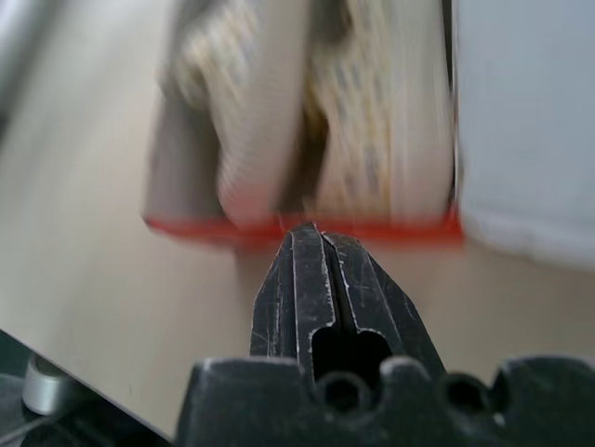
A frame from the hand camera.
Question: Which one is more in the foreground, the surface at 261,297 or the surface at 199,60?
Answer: The surface at 261,297.

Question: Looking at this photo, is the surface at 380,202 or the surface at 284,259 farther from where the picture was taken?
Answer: The surface at 380,202.

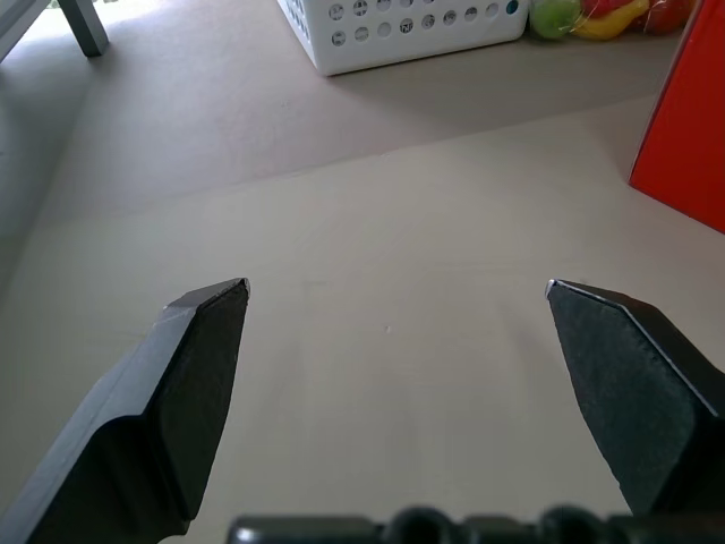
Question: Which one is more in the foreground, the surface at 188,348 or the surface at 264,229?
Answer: The surface at 188,348.

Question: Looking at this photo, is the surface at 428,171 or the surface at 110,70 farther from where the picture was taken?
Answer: The surface at 110,70.

